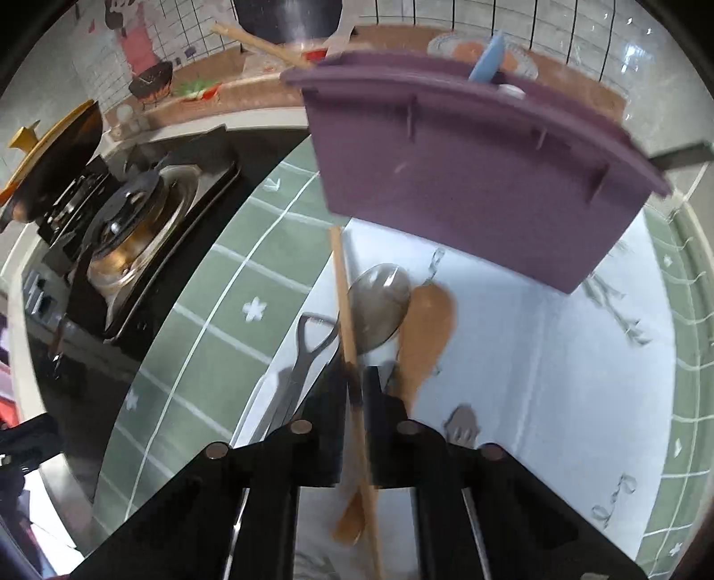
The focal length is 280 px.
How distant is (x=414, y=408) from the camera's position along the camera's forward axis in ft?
0.410

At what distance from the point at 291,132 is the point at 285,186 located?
4.39 inches

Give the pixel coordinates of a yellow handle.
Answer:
(24, 138)

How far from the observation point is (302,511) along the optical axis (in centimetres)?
10.3

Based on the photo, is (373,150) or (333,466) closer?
(333,466)

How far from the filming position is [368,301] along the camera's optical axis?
0.153m

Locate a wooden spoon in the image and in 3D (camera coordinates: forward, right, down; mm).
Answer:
(424, 330), at (140, 36, 14)

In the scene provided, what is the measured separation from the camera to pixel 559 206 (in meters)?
0.099

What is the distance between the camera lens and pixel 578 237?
106 mm

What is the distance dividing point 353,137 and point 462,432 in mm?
159

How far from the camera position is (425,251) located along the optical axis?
16.6 cm

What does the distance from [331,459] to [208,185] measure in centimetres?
24.7

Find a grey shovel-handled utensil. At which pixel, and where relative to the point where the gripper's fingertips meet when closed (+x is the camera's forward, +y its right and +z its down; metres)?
(308, 357), offset (0.013, -0.026, -0.008)

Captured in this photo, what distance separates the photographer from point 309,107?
0.380ft

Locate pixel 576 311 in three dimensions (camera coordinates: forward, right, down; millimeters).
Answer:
(136, 143, 5)

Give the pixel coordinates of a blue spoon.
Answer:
[489, 60]

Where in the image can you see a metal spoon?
[379,304]

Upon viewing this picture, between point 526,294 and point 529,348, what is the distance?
35mm

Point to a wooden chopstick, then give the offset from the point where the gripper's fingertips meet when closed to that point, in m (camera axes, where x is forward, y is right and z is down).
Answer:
(346,308), offset (0.014, -0.006, -0.034)

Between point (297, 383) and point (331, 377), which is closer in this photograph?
point (331, 377)

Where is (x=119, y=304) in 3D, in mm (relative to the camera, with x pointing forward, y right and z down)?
(161, -191, 1)

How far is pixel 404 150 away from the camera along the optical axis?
119mm
